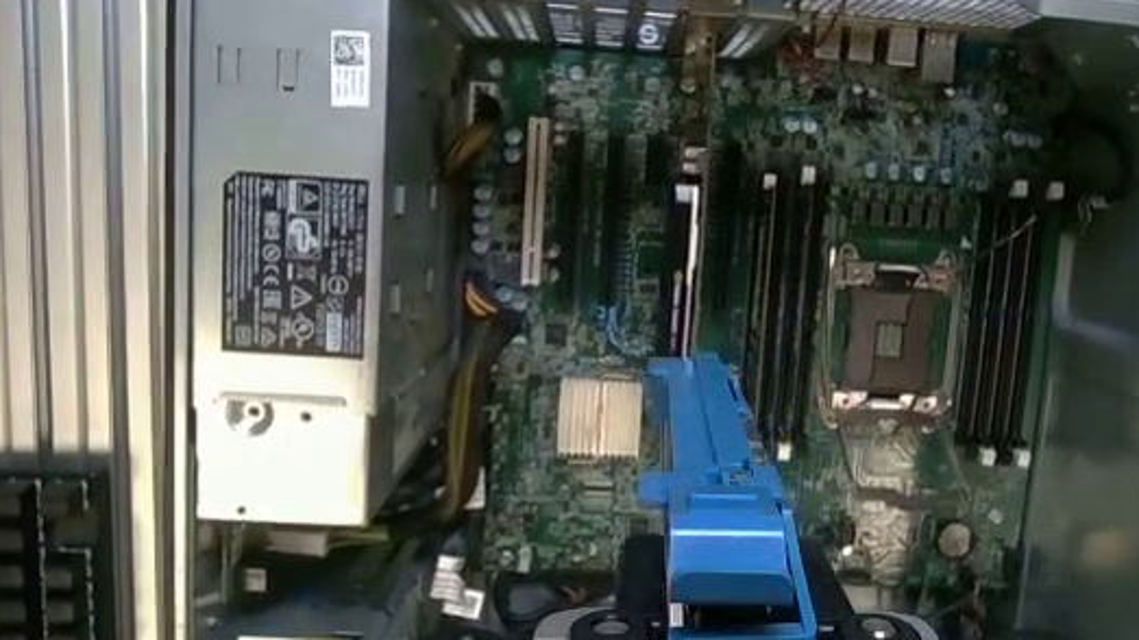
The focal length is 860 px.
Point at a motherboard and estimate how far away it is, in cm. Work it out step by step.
Location: (837, 220)
Opposite edges: (475, 290), (1040, 328)
Size in pixels = √((1040 − 475)² + (328 − 290)²) = 566 px
Physical size ≈ 31.0 cm
Distance = focal length × physical size ÷ size in pixels = 860 × 31.0 ÷ 566 = 47.1 cm
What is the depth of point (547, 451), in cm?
47.2
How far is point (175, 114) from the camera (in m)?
0.29
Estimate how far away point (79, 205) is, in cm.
46.3
